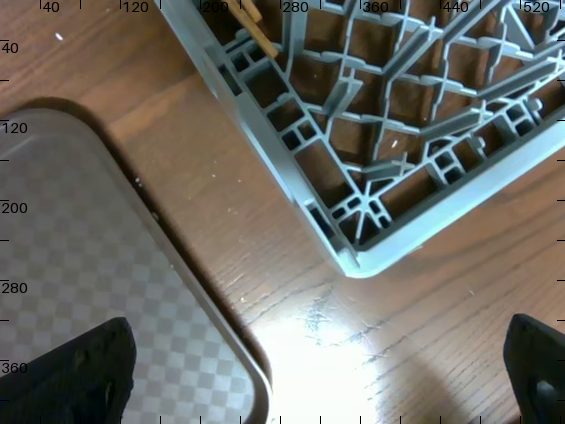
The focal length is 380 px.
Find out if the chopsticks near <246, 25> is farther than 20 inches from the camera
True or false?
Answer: false
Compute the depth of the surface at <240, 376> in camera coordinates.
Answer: around 11.9 inches
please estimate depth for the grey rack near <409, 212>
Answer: around 11.2 inches
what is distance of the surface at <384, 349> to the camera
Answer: around 11.9 inches
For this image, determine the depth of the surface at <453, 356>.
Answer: around 11.9 inches
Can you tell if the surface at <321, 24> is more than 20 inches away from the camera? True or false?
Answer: false
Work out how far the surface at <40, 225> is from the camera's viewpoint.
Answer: around 11.7 inches
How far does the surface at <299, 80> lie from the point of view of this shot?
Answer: around 11.4 inches
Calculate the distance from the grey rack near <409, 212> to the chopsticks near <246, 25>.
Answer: around 7.0 inches
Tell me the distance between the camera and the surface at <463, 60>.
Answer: around 11.4 inches
